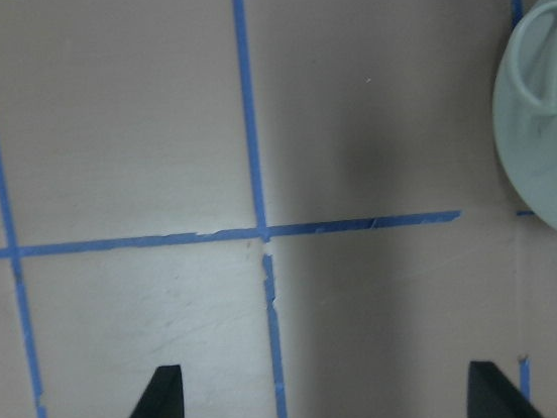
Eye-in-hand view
**Question:** Quick one: depth of pixel (490, 17)? Spell it out.
**Answer:** Forty-one centimetres

**Question:** Quick one: depth of pixel (472, 199)? Spell it out.
**Answer:** Forty-three centimetres

**Question:** Quick one: depth of pixel (31, 187)? Spell it out.
**Answer:** Forty-four centimetres

**Question:** Quick one: depth of pixel (277, 259)? Spell it out.
**Answer:** Forty-four centimetres

**Question:** Quick one: depth of pixel (506, 291)? Spell it out.
**Answer:** Forty-four centimetres

